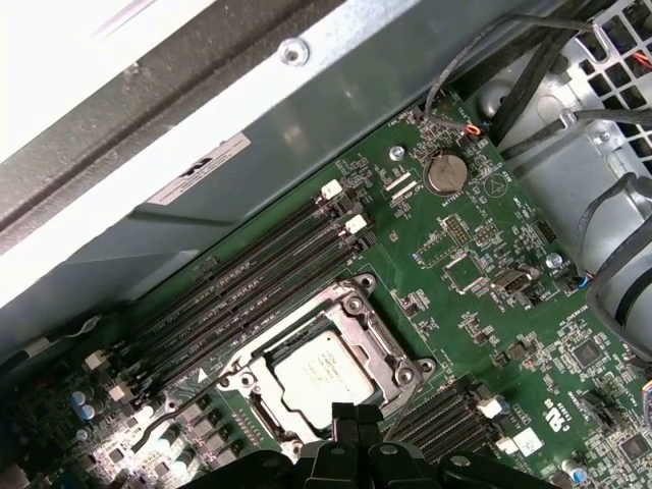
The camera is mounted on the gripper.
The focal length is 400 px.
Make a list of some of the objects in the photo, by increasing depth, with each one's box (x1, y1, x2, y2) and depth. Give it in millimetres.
- silver screw: [277, 38, 310, 67]; 65 mm
- black cable: [586, 217, 652, 362]; 155 mm
- black cable: [425, 14, 592, 122]; 178 mm
- cylindrical capacitor: [561, 459, 588, 483]; 208 mm
- black cable: [501, 109, 652, 160]; 210 mm
- silver screw: [545, 253, 564, 269]; 211 mm
- silver screw: [389, 146, 405, 162]; 211 mm
- cylindrical capacitor: [158, 427, 178, 449]; 212 mm
- cylindrical capacitor: [172, 448, 195, 474]; 214 mm
- green motherboard: [9, 105, 652, 489]; 214 mm
- black square chip: [573, 340, 601, 368]; 214 mm
- black cable: [614, 268, 652, 327]; 216 mm
- black square chip: [620, 434, 650, 461]; 216 mm
- cylindrical capacitor: [80, 399, 104, 421]; 217 mm
- black RAM slot: [148, 233, 340, 371]; 218 mm
- silver screw: [594, 130, 610, 145]; 220 mm

